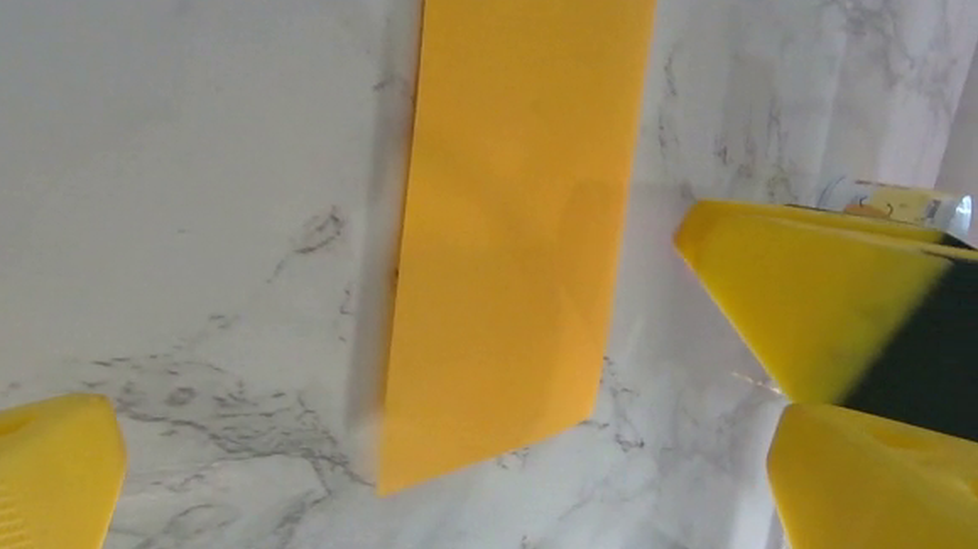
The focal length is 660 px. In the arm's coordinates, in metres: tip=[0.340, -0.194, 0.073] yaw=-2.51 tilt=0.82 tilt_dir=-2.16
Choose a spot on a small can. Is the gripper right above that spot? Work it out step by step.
Small can: at (923, 206)
Spot straight below the gripper: (237, 314)
Offset right in the image ≈ 0.366 m
Offset up in the image ≈ -0.026 m (measured parallel to the ground, though from here the point appears above the landing spot)
Image right, in the arm's axes = (cos(yaw), sin(yaw)) = (cos(-2.51), sin(-2.51)) = (-0.807, -0.590)
Image up, in the arm's axes = (-sin(yaw), cos(yaw)) = (0.590, -0.807)
Move = offset right * image right + offset up * image up = 0.366 * (-0.807, -0.590) + (-0.026) * (0.590, -0.807) = (-0.311, -0.195) m
New position = tip + move = (0.340, -0.194) + (-0.311, -0.195) = (0.029, -0.389) m
Distance to move = sqrt((-0.311)^2 + (-0.195)^2) = 0.367 m
Lined up (within 0.02 m)? 0.367 >= 0.02, so no
